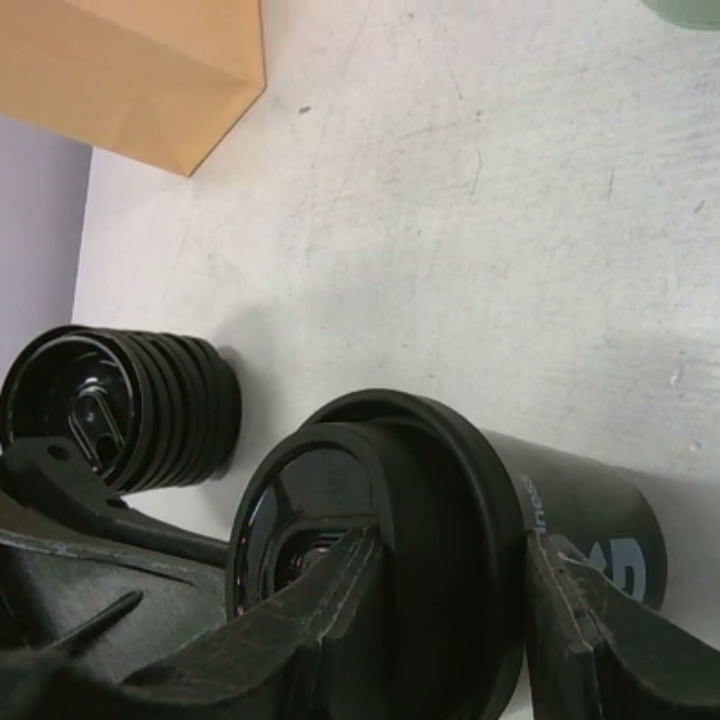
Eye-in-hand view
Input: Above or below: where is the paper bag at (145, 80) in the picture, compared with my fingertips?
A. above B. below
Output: A
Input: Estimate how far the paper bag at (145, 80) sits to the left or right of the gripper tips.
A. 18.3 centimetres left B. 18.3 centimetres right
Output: A
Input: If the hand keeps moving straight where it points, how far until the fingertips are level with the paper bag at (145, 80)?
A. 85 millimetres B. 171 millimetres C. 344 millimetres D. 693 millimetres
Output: C
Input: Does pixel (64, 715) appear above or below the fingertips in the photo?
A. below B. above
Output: A
